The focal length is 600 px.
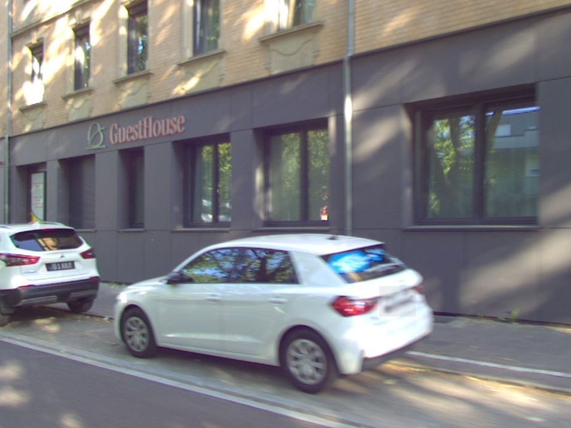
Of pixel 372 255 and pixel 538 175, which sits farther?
pixel 538 175

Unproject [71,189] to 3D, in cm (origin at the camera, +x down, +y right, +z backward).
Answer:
(-68, -614, -1684)

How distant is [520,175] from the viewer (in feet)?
31.0

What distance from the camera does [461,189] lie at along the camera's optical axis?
10.1 metres

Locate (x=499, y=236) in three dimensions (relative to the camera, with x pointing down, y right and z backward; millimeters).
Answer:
(306, 3072, -8722)

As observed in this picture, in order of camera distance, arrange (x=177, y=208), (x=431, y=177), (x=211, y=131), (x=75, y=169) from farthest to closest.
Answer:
(x=75, y=169)
(x=177, y=208)
(x=211, y=131)
(x=431, y=177)

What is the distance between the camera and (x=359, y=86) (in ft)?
33.8

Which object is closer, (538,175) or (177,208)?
(538,175)

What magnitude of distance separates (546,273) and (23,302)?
7.65 meters

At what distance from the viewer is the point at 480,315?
351 inches

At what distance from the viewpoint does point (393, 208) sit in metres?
9.86

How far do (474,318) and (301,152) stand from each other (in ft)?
15.3

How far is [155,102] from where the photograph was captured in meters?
13.7

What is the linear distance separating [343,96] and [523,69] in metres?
3.07

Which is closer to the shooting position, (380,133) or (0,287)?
(0,287)

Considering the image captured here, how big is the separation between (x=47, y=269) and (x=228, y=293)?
4.49 meters

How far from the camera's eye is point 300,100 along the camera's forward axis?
1117 centimetres

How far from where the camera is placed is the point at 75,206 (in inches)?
662

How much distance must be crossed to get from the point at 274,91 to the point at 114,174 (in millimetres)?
5444

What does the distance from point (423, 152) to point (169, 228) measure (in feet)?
20.2

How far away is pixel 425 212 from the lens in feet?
33.6

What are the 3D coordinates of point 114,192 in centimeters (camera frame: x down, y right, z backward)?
(-53, -432, -1490)

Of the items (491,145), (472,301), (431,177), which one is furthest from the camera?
(431,177)
